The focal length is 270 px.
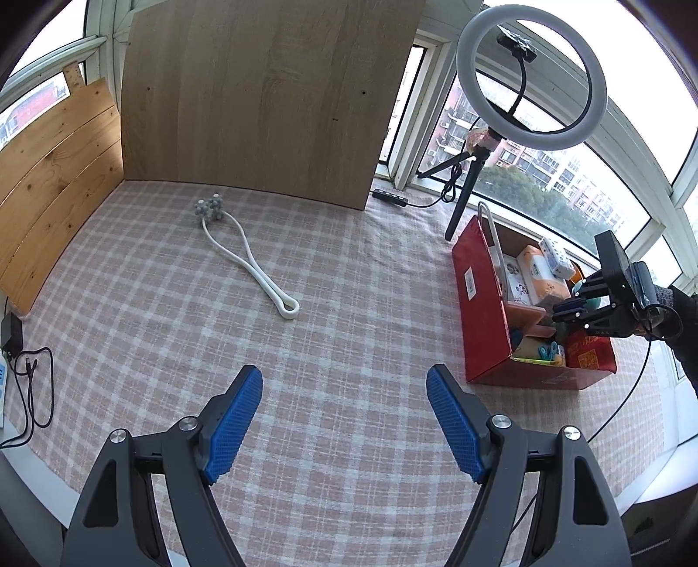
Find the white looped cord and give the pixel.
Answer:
[248,261]

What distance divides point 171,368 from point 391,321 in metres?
0.28

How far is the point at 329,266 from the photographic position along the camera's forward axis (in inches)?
14.85

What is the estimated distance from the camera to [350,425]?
0.26 meters

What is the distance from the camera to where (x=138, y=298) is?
0.28 m

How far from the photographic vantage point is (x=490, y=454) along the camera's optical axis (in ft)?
0.19

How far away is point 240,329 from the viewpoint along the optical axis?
29.9 cm

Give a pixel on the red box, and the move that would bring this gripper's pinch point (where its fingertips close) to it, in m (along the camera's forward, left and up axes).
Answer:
(485, 305), offset (0.182, -0.181, 0.022)

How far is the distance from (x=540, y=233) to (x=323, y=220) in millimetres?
604

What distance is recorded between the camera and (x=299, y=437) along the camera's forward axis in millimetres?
245

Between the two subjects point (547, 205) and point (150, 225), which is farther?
point (547, 205)

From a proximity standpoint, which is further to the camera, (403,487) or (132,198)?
(132,198)

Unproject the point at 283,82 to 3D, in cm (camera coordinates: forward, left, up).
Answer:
(31.2, 9.6, 33.4)

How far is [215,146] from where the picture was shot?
38.5 centimetres

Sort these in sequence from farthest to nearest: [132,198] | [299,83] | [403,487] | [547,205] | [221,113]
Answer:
[547,205] > [132,198] > [221,113] > [299,83] > [403,487]

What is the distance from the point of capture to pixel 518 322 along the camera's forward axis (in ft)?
1.00

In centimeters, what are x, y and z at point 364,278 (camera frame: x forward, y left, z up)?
(37.8, -2.8, 2.5)

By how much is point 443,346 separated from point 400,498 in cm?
20.4

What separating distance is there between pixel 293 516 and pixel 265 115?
1.774ft
